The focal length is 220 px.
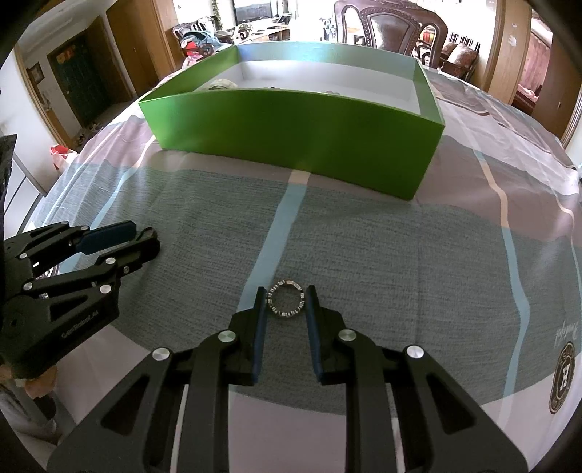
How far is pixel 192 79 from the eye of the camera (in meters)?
0.220

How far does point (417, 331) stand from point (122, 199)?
28.8 centimetres

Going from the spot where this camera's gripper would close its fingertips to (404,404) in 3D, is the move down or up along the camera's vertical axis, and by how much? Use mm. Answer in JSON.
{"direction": "down", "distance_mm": 18}

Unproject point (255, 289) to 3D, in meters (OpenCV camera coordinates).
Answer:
(-0.020, 0.032, 0.135)

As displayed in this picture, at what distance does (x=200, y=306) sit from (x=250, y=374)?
3.17 inches

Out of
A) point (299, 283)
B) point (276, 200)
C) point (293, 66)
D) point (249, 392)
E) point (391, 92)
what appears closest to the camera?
point (249, 392)

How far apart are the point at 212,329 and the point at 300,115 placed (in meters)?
0.148

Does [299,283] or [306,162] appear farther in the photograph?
[306,162]

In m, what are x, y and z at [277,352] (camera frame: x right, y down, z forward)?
(-0.006, 0.065, 0.115)

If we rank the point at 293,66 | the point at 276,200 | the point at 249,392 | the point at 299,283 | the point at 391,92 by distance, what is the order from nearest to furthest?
the point at 249,392, the point at 299,283, the point at 276,200, the point at 391,92, the point at 293,66

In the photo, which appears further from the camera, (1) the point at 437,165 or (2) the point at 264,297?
(1) the point at 437,165

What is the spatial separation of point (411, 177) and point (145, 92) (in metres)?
4.361

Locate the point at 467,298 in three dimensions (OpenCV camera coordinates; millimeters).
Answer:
(126, 43, 114)

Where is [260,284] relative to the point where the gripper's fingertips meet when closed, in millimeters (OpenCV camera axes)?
(-18, -7, 7)

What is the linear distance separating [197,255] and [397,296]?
13.7 centimetres

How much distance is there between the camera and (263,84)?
0.289 m

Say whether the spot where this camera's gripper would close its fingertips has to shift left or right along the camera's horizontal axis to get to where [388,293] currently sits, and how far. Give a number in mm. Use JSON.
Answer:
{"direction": "right", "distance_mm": 61}

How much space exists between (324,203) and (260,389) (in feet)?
0.434

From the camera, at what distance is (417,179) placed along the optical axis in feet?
0.453

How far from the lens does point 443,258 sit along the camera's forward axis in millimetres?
132

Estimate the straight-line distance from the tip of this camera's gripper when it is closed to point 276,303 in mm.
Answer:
8

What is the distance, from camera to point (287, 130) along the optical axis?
150 mm

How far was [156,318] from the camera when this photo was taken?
12.8cm

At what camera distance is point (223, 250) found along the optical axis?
0.151 meters

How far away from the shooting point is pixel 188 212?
17.1 cm

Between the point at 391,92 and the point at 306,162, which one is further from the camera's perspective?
the point at 391,92

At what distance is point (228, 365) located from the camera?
0.066 meters
